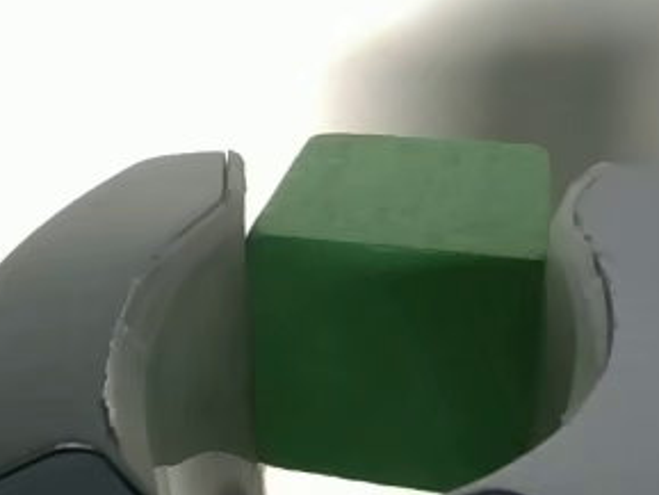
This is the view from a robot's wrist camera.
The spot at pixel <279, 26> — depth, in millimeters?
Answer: Somewhere near 242 millimeters.
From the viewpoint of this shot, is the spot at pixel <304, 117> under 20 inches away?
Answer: Yes.
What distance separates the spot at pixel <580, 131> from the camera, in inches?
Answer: Around 9.7 inches.
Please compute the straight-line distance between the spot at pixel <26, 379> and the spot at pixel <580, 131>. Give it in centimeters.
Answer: About 19.6 centimeters apart.
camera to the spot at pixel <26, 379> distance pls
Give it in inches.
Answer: It's about 3.2 inches away.
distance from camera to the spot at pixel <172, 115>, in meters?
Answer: It's about 0.257 meters away.
